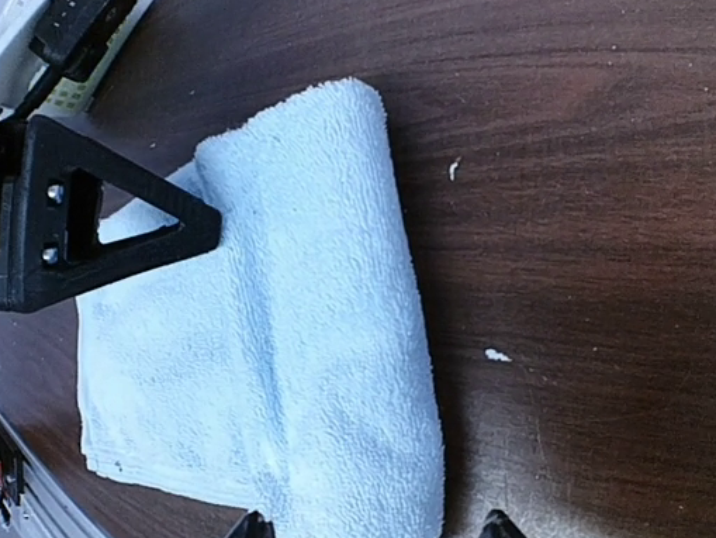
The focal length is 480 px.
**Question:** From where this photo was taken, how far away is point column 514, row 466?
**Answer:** Approximately 14.2 centimetres

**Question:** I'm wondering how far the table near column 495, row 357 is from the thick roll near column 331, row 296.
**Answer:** Approximately 5.8 centimetres

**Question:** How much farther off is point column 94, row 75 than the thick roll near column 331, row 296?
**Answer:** Approximately 21.1 centimetres

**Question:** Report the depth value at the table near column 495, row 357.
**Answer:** Approximately 15.2 centimetres

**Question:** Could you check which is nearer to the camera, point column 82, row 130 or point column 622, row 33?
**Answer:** Point column 622, row 33

